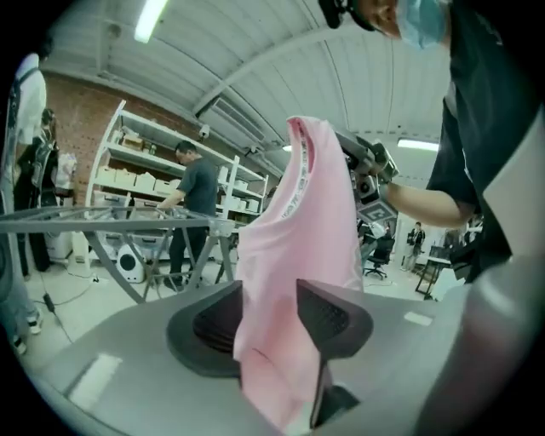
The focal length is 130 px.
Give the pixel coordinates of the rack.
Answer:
[103,226]

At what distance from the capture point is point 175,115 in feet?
5.33

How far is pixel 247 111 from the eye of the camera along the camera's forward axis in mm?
1990

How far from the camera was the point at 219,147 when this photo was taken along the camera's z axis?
2.52 m

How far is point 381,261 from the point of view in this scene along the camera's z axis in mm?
2416

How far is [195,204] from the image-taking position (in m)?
1.05

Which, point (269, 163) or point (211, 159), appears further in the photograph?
point (269, 163)

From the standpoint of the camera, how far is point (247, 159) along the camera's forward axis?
3.25m

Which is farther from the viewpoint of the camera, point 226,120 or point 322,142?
point 226,120

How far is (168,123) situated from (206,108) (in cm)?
73.1

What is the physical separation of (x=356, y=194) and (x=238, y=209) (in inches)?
95.41

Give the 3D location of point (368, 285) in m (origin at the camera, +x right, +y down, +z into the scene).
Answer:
(1.833, 1.279, 1.932)

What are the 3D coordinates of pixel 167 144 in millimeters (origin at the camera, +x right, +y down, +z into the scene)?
(-1684, -1201, 1568)

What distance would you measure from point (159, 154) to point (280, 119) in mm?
2263

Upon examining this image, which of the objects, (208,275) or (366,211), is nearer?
(366,211)

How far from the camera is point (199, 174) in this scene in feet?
3.25

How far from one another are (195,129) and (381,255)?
16.128ft

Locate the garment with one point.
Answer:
(299, 221)

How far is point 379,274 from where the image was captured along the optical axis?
254.2 centimetres
